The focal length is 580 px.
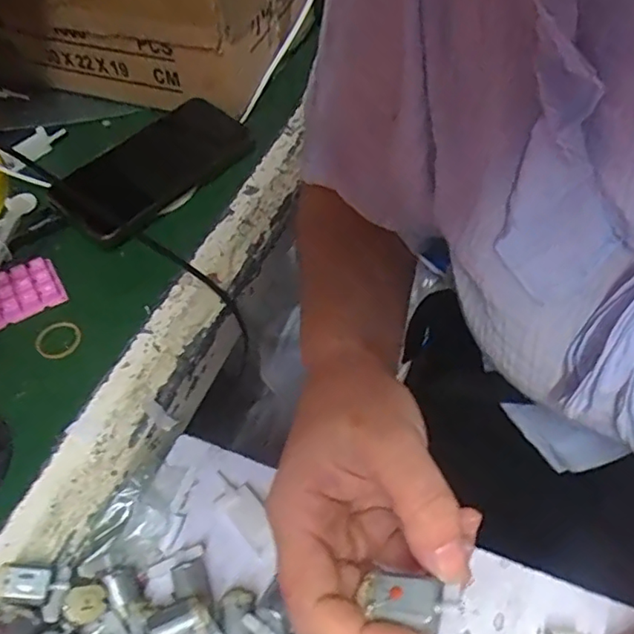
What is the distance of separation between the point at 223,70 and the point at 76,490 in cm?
37.4

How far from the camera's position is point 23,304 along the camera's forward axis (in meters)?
0.410

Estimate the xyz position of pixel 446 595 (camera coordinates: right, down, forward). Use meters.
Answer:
(0.045, 0.098, 0.198)

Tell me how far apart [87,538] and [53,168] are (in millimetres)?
362

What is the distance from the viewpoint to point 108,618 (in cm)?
26.8

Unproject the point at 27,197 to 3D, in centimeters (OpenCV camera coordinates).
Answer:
(-24.1, -9.9, 48.0)

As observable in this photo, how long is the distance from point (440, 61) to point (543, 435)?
25.7 cm

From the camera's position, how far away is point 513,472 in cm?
52.4

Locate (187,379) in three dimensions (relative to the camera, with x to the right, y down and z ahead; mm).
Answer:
(-84, 41, 371)

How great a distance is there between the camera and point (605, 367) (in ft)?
0.772

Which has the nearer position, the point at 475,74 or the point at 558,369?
the point at 475,74

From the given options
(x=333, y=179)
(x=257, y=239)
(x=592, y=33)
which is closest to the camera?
(x=592, y=33)

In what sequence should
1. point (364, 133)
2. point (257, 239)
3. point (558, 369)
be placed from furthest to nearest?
1. point (257, 239)
2. point (364, 133)
3. point (558, 369)

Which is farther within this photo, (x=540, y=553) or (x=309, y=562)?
(x=540, y=553)

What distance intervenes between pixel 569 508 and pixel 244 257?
35.7 centimetres

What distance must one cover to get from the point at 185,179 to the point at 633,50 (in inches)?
13.85

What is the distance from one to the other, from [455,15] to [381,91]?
2.30 inches

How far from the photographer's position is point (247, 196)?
0.467 m

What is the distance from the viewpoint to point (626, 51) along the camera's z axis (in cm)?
19.7

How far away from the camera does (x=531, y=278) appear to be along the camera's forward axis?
26.4 centimetres

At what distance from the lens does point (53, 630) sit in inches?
10.24

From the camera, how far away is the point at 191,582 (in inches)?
11.05

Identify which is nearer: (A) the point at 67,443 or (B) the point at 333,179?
(A) the point at 67,443
